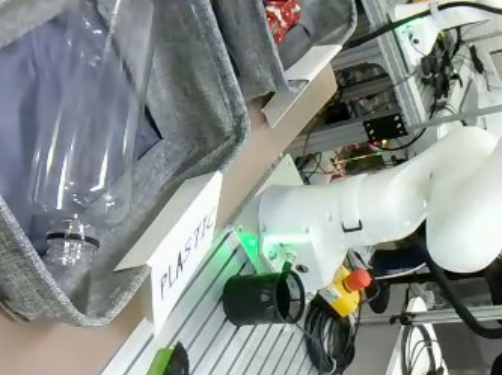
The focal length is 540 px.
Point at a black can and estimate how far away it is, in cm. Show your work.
Location: (254, 298)
Endpoints: (222, 299), (303, 296)
Apparent size = √((303 - 222)² + (299 - 296)²) = 81 px
True size ≈ 13.0 cm
Depth = focal length × true size / apparent size = 540 × 13.0 / 81 = 86.7 cm
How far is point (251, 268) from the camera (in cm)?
88.8
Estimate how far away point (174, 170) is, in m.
0.53
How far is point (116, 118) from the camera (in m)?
0.48
